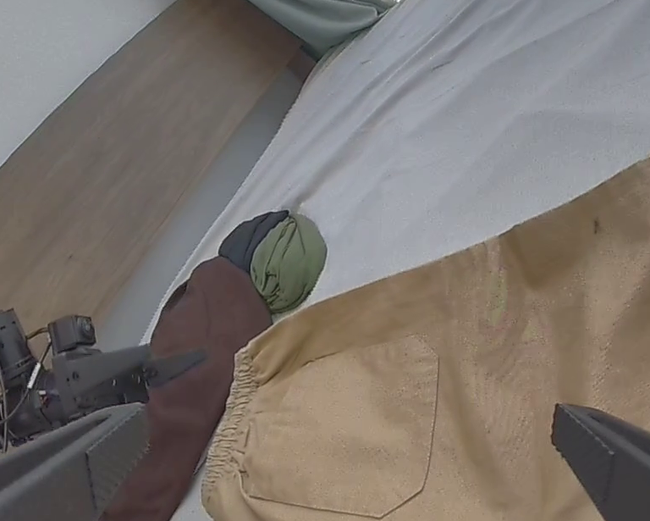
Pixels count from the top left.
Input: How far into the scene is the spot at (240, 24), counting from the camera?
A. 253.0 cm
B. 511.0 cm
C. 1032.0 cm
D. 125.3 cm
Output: D. 125.3 cm
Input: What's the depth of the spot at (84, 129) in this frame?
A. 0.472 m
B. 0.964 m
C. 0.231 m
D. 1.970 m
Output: B. 0.964 m
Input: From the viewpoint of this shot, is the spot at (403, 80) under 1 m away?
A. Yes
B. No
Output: A. Yes
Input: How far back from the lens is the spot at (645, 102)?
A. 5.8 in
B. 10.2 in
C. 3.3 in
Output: B. 10.2 in
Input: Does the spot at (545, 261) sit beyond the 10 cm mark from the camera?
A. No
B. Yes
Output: B. Yes
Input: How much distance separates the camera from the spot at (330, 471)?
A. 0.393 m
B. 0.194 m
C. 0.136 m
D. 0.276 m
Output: D. 0.276 m
